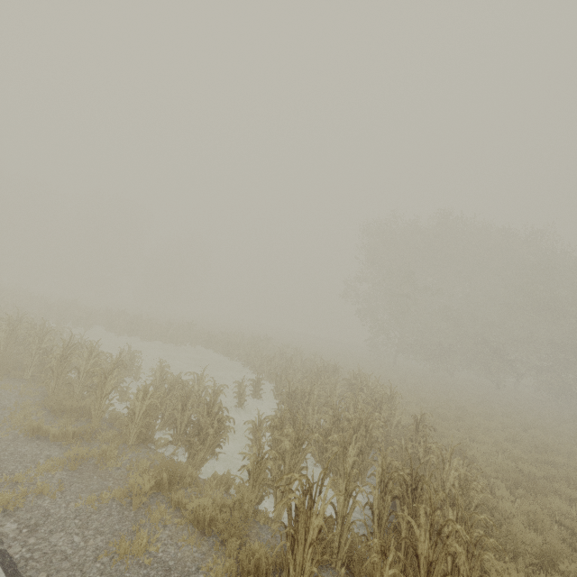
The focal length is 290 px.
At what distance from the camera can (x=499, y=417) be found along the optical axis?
1592 centimetres

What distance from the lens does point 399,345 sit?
29.5 m

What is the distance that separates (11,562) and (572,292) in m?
34.5

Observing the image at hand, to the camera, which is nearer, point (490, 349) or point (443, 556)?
point (443, 556)

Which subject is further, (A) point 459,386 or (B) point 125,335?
(A) point 459,386

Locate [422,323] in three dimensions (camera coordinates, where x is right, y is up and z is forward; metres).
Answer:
(13.67, -3.54, 29.45)

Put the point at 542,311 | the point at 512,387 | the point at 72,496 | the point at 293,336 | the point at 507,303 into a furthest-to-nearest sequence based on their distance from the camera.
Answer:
the point at 293,336 → the point at 512,387 → the point at 507,303 → the point at 542,311 → the point at 72,496

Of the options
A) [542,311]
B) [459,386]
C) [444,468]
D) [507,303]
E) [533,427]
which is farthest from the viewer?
[459,386]

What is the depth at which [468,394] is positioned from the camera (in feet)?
76.4

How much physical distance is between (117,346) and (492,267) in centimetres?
3472

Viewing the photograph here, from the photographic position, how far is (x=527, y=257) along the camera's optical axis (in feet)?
87.3

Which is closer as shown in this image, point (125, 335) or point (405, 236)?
point (125, 335)

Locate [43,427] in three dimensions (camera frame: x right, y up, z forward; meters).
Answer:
(-5.74, -3.26, 6.76)

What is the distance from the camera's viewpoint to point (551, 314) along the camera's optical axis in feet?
75.7

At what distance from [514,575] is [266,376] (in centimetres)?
1373

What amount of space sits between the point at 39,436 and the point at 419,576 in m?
8.11

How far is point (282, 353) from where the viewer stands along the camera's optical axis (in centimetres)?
2077

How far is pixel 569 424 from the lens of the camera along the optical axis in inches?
693

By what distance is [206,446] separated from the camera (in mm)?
7137
